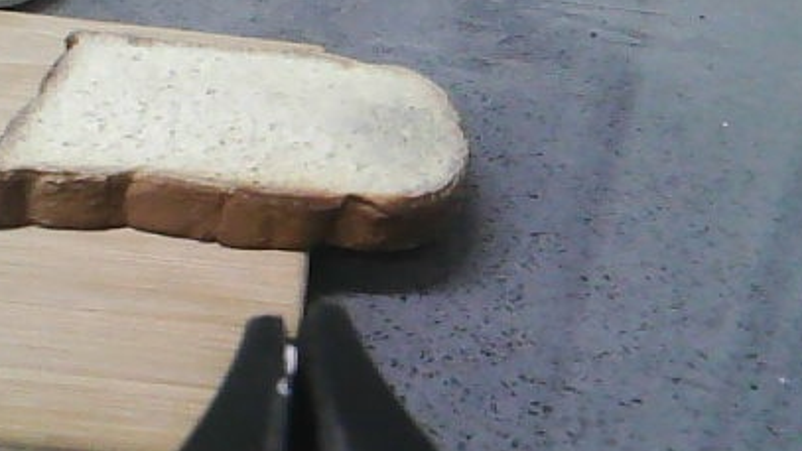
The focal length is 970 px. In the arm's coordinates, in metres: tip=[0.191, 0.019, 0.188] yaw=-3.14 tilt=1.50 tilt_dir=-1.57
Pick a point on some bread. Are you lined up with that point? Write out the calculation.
Bread: pixel (237, 132)
Spot straight below the gripper: below the image
Gap right in the image ≈ -0.018 m
Gap up in the image ≈ 0.173 m
Image right, in the arm's axes = (cos(yaw), sin(yaw)) = (cos(-3.14), sin(-3.14)) = (-1.000, -0.002)
Image up, in the arm's axes = (-sin(yaw), cos(yaw)) = (0.002, -1.000)
Move = gap right × image right + gap up × image up = -0.018 × (-1.000, -0.002) + 0.173 × (0.002, -1.000) = (0.018, -0.173) m
Target = tip + move = (0.191, 0.019) + (0.018, -0.173) = (0.209, -0.154) m
Distance to move = √(0.018² + (-0.173)²) = 0.174 m
Lined up (within 0.02 m)? 0.174 ≥ 0.02, so no
